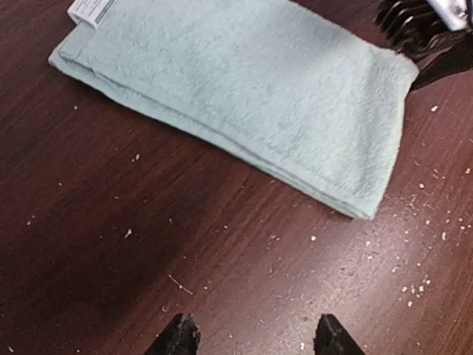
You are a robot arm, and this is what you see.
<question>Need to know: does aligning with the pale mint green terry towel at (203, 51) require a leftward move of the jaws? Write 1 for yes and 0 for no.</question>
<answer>1</answer>
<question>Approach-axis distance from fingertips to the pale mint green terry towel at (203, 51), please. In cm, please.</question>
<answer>15.8 centimeters</answer>
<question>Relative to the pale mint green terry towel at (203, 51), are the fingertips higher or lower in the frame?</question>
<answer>lower</answer>
